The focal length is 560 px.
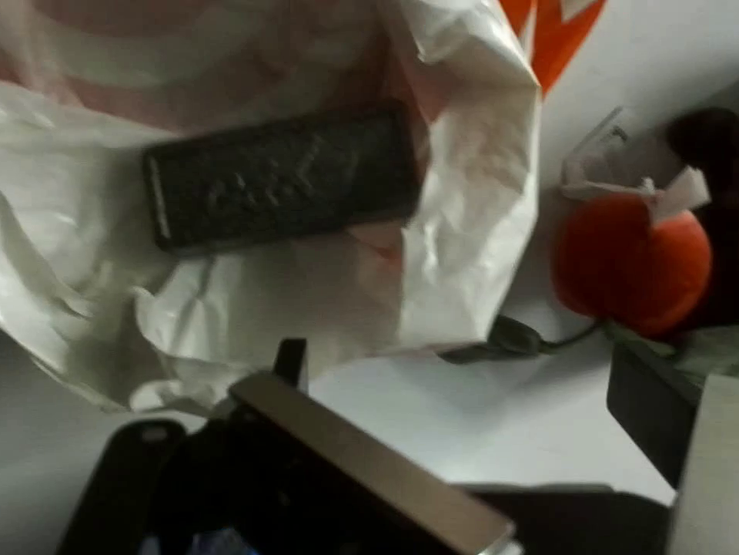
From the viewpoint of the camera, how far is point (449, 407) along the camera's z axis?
417 mm

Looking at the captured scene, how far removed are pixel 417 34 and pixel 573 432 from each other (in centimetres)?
34.2

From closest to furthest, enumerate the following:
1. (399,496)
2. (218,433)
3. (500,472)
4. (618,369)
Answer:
(399,496) → (218,433) → (618,369) → (500,472)

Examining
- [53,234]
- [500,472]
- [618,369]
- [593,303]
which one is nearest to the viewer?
[618,369]

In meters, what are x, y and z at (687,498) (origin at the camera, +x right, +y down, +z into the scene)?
(0.048, 0.033, 0.086)

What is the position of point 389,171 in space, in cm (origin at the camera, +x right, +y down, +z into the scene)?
(0.9, -4.9, 26.0)

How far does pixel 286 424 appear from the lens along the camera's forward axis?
0.328ft

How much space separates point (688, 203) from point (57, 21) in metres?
0.29

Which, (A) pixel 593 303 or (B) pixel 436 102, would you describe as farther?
(A) pixel 593 303

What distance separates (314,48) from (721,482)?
0.24 metres

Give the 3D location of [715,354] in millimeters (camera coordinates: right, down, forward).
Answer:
(191, 42, 317)

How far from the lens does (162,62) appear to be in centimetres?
26.3

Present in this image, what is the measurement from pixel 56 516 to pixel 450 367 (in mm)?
336

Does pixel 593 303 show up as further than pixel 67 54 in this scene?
Yes

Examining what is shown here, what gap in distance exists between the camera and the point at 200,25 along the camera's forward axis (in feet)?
0.84

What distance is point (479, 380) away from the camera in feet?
1.33

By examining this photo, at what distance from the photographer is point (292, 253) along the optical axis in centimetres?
28.5

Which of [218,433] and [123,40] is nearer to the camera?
[218,433]

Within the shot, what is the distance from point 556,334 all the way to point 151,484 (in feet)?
1.11

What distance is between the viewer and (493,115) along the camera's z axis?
236 millimetres

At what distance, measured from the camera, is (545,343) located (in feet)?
1.23

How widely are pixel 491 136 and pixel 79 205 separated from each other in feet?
0.63

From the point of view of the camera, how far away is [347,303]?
25.0cm
